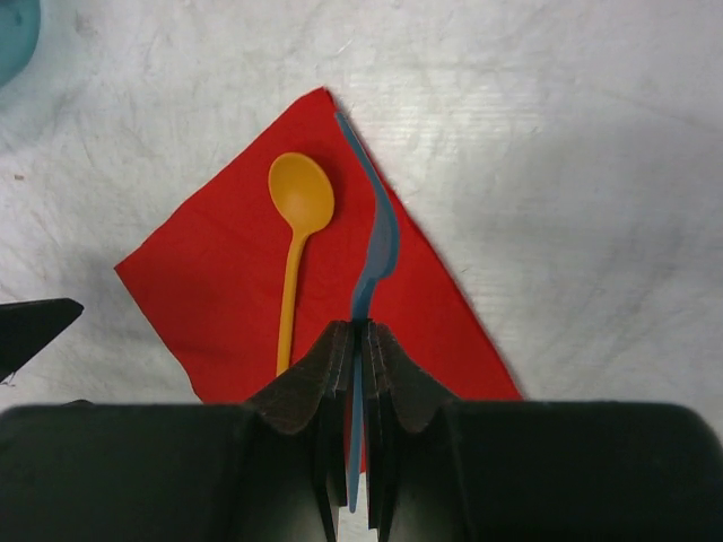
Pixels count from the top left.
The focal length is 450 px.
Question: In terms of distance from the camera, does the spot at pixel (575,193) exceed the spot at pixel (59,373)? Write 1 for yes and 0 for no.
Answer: 0

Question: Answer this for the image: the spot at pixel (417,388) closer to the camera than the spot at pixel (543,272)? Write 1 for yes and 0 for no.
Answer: 1

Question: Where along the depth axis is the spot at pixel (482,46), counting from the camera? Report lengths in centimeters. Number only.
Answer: 20

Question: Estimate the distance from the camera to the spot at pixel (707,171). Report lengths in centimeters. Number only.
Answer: 18

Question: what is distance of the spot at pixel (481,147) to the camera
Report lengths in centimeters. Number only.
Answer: 21

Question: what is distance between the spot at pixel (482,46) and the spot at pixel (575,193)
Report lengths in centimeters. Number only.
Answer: 8

